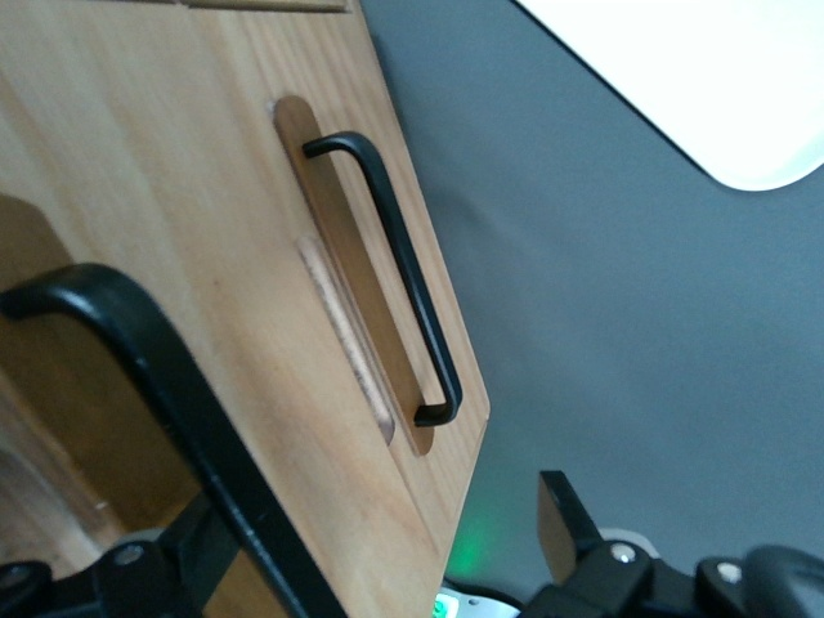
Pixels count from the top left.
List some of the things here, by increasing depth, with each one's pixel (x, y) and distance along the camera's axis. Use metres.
- wooden cabinet: [138, 139], 0.152 m
- white panel: [738, 85], 0.268 m

